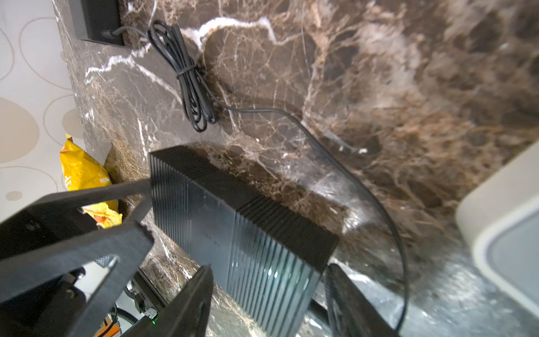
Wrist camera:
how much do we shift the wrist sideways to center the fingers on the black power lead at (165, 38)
left: 6.3 cm
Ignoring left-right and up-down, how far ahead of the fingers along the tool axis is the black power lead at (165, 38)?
7.9 cm
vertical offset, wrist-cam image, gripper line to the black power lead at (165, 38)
up: 10.2 cm
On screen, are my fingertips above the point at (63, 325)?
yes
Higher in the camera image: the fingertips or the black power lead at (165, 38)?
the black power lead at (165, 38)
